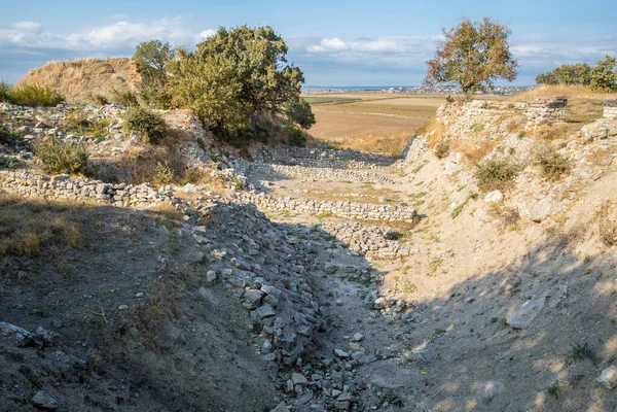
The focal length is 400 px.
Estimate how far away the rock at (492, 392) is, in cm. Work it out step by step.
Opposite edges: (481, 397), (500, 382)
True size ≈ 34.5 cm
Size in pixels = √((500 - 481)² + (397 - 382)²) = 24 px
Distance from the camera = focal length · true size / size in pixels = 400 · 34.5 / 24 = 575.0 cm
